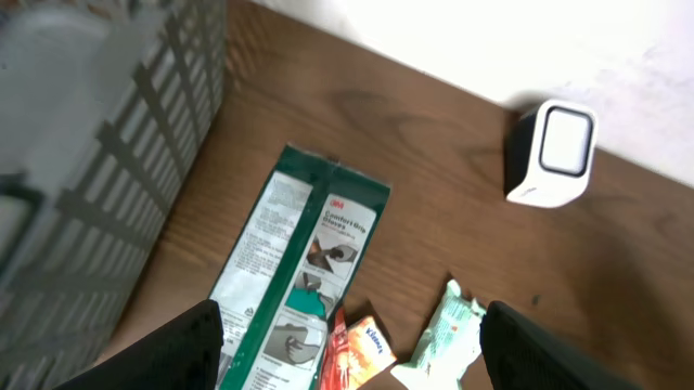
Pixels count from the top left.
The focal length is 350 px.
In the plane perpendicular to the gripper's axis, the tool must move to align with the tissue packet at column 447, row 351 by 0.103 meters to the right and 0.239 meters down.
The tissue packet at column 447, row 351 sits 0.371 meters from the camera.
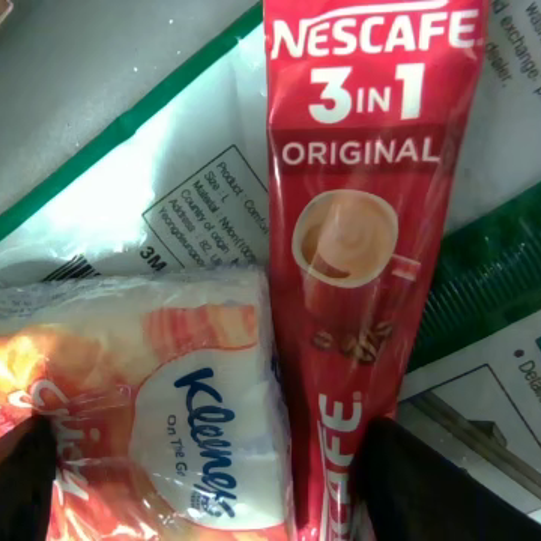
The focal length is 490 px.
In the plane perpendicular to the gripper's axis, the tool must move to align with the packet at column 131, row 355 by 0.011 meters to the left and 0.025 meters up.
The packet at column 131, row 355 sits 0.080 meters from the camera.
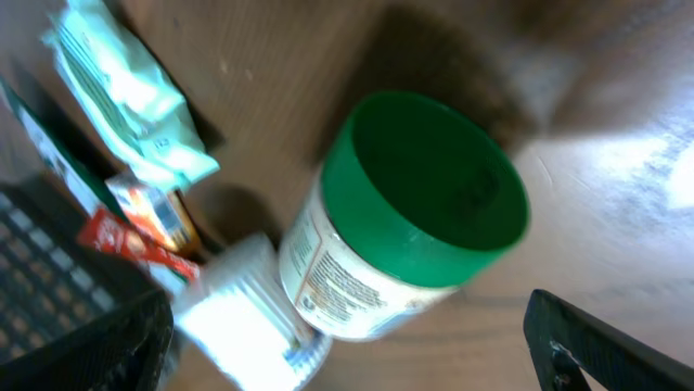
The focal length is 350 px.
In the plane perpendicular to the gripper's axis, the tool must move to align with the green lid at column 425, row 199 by 0.022 meters to the right and 0.030 meters up.
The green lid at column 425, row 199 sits 0.096 meters from the camera.
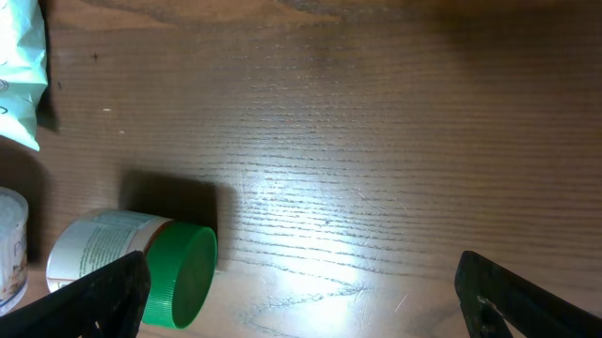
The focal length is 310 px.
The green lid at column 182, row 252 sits 0.183 meters from the camera.
